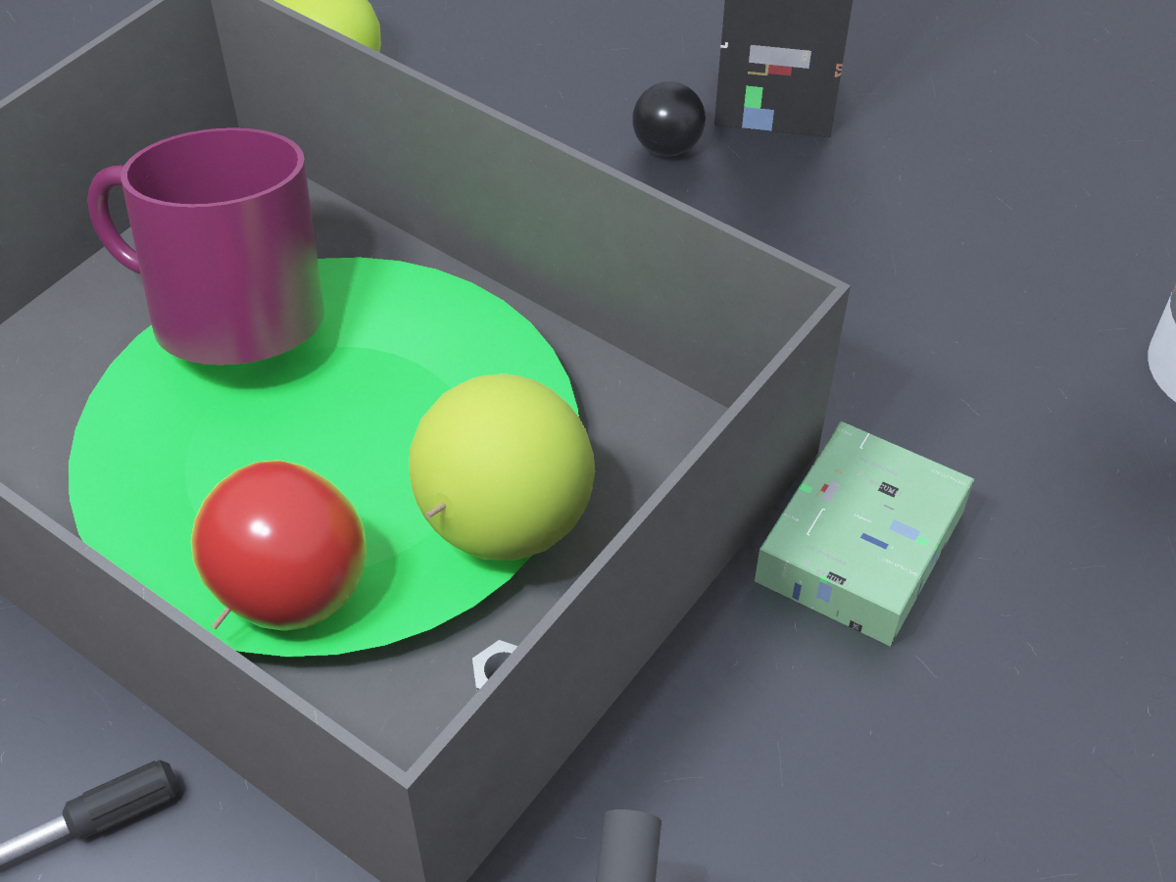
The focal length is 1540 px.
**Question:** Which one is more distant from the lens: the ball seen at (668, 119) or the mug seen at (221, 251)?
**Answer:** The ball

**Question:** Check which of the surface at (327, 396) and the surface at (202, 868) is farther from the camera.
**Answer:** The surface at (327, 396)

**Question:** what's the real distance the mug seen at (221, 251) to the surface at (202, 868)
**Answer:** ~277 millimeters

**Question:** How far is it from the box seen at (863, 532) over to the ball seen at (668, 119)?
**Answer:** ~295 millimeters

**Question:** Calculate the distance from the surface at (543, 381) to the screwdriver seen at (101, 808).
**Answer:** ~292 millimeters

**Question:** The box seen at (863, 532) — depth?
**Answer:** ~710 millimeters

